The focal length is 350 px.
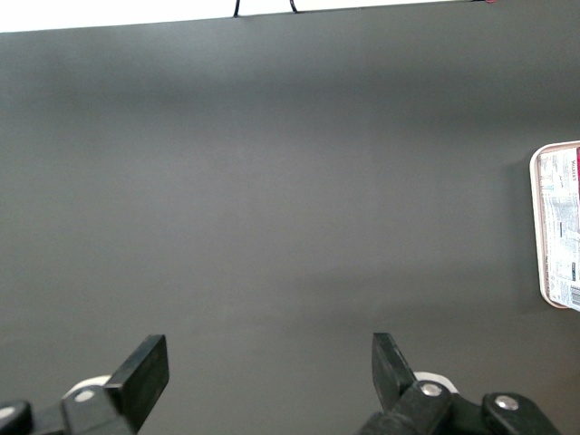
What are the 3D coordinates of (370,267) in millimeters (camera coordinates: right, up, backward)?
(128, -75, -581)

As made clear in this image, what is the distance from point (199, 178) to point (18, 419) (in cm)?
50.7

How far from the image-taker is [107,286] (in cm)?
58.7

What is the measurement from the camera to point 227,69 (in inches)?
22.24

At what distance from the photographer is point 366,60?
56.3 cm

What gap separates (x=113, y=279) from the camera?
58.5 centimetres

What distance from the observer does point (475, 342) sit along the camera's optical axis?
0.588 metres

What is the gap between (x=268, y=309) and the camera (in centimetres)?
58.7

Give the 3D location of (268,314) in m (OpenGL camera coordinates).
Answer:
(-0.040, -0.154, -0.588)

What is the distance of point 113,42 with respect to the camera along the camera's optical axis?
0.564 m

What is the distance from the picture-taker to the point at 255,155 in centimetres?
57.2

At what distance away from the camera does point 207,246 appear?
581 millimetres

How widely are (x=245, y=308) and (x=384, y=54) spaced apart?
0.473 meters

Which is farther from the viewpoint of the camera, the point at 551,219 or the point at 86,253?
the point at 86,253

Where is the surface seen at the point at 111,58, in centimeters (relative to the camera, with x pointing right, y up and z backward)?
(-29.3, 26.5, -56.6)

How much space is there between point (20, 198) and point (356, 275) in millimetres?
572

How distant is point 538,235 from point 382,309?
0.909ft

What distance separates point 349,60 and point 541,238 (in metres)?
0.422

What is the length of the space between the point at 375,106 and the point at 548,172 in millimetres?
283

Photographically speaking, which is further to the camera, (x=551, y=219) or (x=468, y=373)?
(x=468, y=373)
